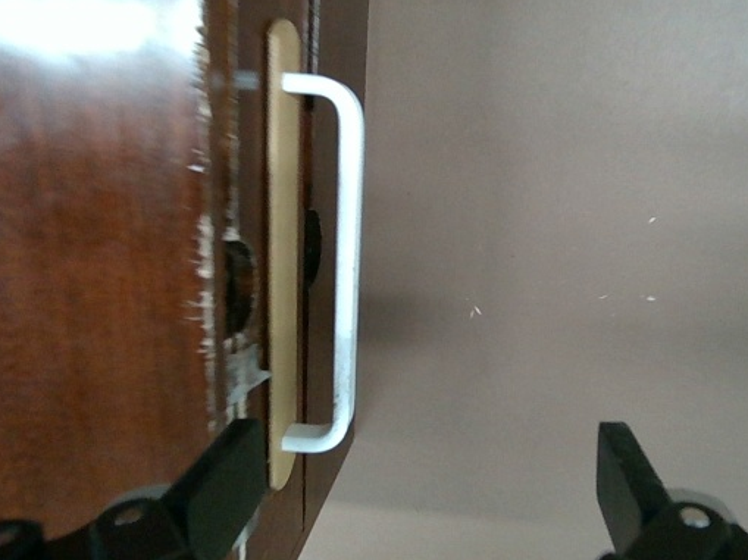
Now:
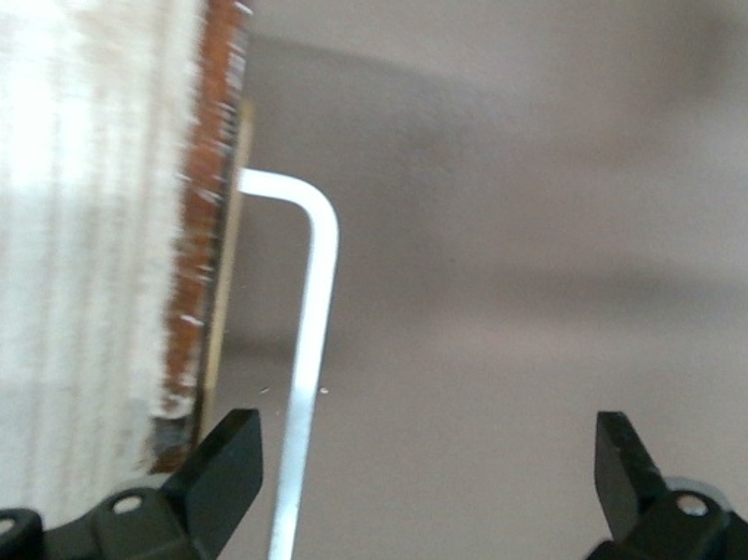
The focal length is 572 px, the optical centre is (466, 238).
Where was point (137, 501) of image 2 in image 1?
on the gripper
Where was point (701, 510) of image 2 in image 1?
on the gripper
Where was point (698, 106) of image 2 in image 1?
out of view
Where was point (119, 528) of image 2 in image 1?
on the gripper
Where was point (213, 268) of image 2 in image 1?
moved
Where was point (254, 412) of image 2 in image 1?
on the gripper
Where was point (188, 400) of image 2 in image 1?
moved
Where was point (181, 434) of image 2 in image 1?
moved
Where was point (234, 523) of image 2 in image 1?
on the gripper
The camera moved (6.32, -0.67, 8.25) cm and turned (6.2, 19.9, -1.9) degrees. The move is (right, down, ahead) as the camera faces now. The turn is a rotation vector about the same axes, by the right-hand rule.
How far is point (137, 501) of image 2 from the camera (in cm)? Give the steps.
In image 1: it moves with the camera, so can't triangulate
Depth by eye ≈ 10.8 cm
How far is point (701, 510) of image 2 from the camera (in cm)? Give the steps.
In image 1: it moves with the camera, so can't triangulate
Depth by eye ≈ 10.6 cm
